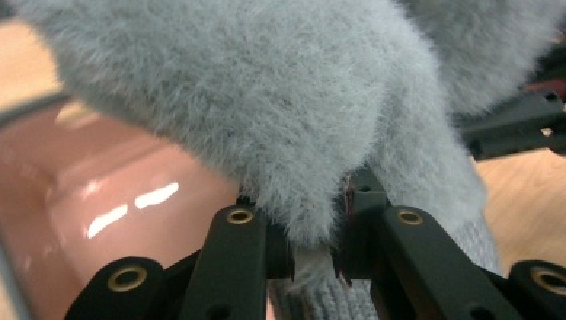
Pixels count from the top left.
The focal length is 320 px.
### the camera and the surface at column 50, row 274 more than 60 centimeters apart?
no

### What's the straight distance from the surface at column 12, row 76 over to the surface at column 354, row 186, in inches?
Looks like 17.4 inches.

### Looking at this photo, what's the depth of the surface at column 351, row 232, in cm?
Depth: 8.0 centimeters.

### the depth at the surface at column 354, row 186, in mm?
It's roughly 82 millimeters from the lens.

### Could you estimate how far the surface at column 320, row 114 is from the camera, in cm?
I'd estimate 8.6 centimeters.

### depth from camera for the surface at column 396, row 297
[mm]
Around 67 millimeters.

